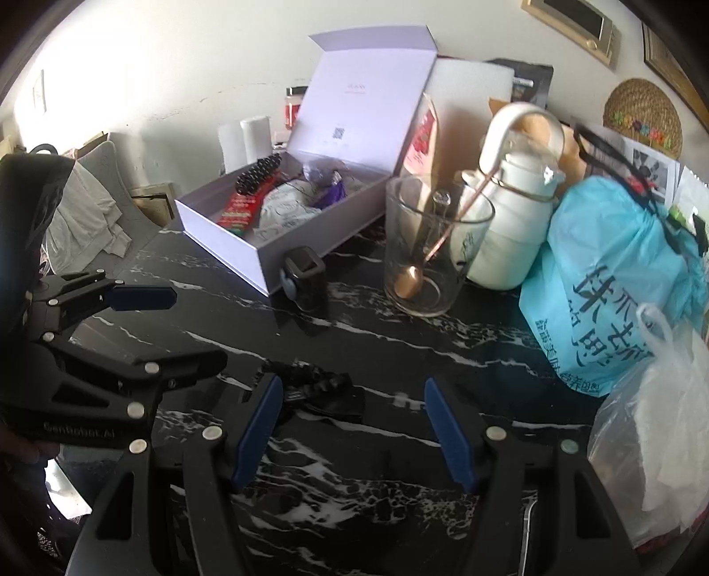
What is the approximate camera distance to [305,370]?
0.668 ft

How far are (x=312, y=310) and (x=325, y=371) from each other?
0.220 feet

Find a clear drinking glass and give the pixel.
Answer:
(433, 247)

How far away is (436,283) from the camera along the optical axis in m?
0.21

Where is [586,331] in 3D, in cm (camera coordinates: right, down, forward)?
(17.7, 1.9, 14.9)

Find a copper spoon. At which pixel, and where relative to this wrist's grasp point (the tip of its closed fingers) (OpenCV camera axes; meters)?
(410, 276), offset (0.046, -0.061, 0.088)

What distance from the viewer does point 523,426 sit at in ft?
0.58

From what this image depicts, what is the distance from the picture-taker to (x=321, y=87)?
358 mm

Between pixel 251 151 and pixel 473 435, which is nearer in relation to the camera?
pixel 473 435

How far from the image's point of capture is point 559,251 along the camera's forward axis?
172 mm

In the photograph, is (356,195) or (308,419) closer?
(308,419)

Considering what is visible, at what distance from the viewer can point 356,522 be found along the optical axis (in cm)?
13.7

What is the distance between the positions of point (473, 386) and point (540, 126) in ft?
0.98

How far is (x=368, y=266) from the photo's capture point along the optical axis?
0.30m

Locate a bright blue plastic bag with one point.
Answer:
(620, 282)

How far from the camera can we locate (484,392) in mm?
199

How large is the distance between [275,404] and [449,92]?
0.40 metres

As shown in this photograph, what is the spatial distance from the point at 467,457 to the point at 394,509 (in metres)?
0.12

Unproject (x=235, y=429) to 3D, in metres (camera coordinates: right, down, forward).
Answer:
(-0.038, 0.040, 0.076)

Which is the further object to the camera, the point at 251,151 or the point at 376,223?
the point at 251,151
